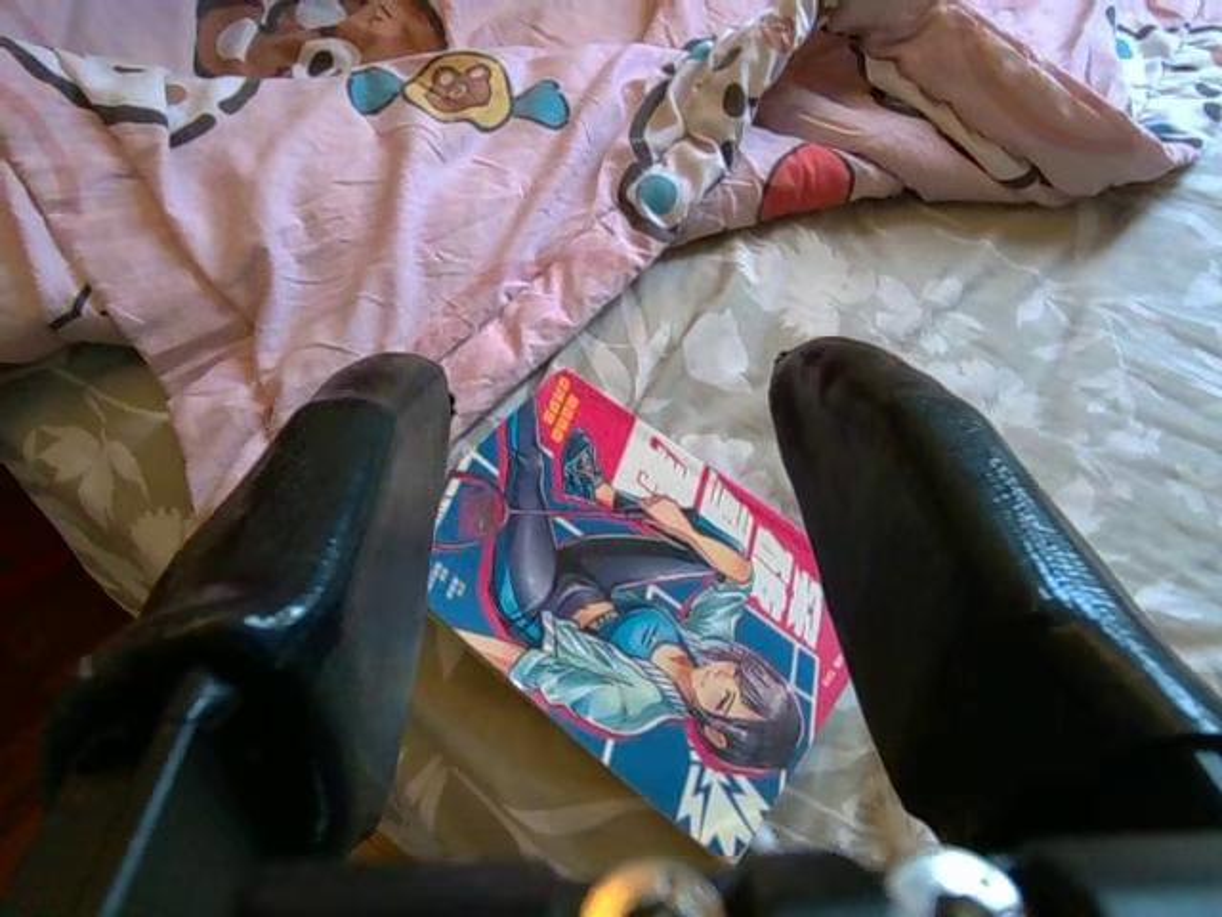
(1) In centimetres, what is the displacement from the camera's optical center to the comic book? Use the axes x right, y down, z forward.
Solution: (1.1, 6.4, 34.6)
